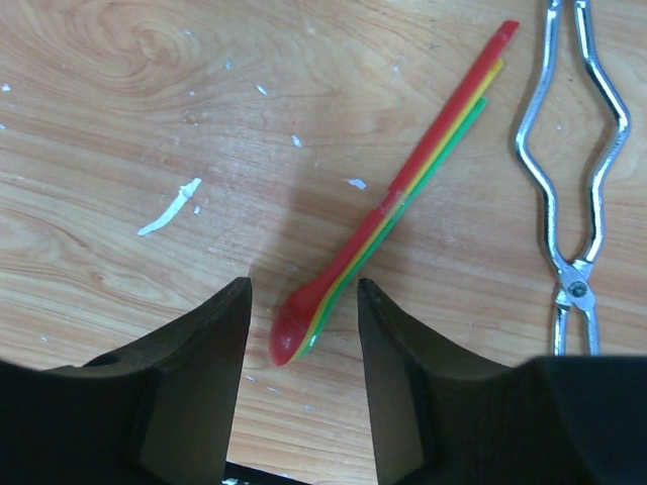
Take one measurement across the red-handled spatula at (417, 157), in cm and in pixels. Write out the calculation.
True size ≈ 14.7 cm
Endpoints: (272, 359), (516, 21)
Size in pixels = sqrt((516 - 272)^2 + (359 - 21)^2) = 417 px
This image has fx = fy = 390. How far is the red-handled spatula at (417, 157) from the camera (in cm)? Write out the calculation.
Depth = focal length * true size / size in pixels = 390 * 14.7 / 417 = 13.7 cm
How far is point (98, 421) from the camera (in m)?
0.051
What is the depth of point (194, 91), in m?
0.138
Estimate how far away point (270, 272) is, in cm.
15.3
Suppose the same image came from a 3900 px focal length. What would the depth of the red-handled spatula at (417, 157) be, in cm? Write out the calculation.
Depth = focal length * true size / size in pixels = 3900 * 14.7 / 417 = 137.5 cm
